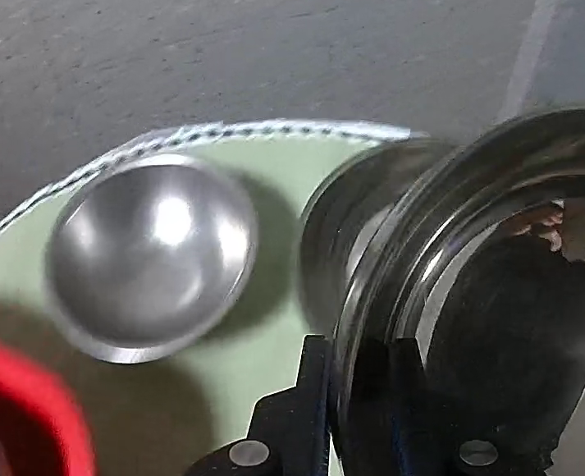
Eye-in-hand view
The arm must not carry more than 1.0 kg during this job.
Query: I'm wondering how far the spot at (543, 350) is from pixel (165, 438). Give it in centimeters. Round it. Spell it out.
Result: Twenty centimetres.
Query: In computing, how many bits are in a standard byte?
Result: Eight bits
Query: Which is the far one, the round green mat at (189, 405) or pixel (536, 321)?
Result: The round green mat at (189, 405).
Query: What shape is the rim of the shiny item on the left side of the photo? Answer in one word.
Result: Round
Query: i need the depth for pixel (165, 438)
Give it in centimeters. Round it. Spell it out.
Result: Twenty-six centimetres.
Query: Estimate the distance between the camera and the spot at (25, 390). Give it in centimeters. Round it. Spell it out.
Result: Nineteen centimetres.
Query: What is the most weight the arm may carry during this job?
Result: 1.0 kg
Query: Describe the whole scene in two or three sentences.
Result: A close-up view looks down on shiny silver-coloured bowls resting on a pale green surface with a white edge, against a grey background. A large shiny round vessel fills the right side, with dark gripper fingers at its rim. Part of a red object shows in the lower left corner.
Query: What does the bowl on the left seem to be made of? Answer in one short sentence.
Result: It seems to be made of shiny metal, such as stainless steel.
